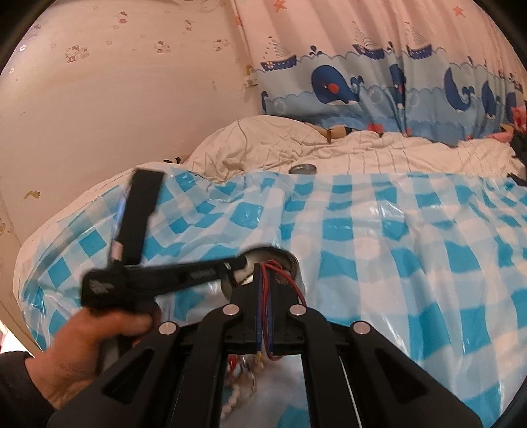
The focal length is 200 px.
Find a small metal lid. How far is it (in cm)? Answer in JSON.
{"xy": [304, 168], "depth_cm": 68.6}
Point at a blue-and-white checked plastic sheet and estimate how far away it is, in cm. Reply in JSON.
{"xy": [420, 256], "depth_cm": 20.8}
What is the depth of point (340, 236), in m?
0.331
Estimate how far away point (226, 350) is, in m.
0.064
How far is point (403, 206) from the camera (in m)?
0.341
